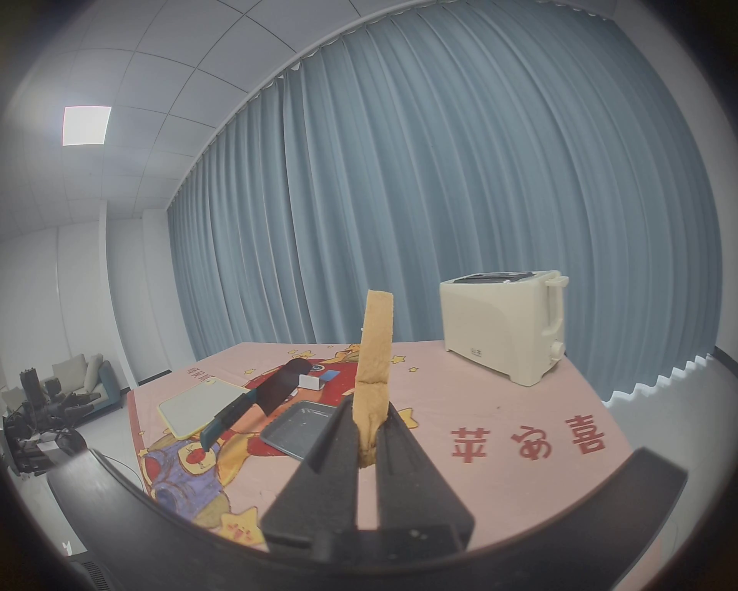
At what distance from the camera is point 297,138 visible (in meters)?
1.108

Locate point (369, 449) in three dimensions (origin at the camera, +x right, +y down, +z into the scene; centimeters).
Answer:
(0.0, 5.8, 6.3)

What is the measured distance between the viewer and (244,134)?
1328mm

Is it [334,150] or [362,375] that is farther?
[334,150]

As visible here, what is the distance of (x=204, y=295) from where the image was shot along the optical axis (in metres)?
2.024

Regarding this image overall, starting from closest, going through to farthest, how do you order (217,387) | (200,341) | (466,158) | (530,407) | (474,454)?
(474,454)
(530,407)
(217,387)
(466,158)
(200,341)

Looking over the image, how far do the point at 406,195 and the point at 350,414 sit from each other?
1.032 metres

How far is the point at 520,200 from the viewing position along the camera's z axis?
0.724 metres

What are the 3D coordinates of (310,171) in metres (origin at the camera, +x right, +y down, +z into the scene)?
(-0.382, -0.808, 1.142)

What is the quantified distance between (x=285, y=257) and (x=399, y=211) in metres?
0.820

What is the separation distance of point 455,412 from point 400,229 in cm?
87.8

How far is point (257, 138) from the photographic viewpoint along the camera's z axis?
4.181 feet

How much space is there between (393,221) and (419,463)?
1017 millimetres

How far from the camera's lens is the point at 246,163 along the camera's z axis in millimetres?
1335

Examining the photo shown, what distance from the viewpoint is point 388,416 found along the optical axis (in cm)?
7.3

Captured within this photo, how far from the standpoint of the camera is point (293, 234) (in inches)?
48.78

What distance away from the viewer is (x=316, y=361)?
0.528 metres

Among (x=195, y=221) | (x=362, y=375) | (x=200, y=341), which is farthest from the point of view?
(x=200, y=341)

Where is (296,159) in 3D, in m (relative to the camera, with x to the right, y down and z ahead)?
(-0.484, -0.907, 1.127)

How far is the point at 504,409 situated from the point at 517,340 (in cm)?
10.1

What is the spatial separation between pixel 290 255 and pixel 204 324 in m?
2.015

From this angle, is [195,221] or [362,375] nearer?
[362,375]

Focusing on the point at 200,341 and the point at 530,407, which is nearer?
the point at 530,407
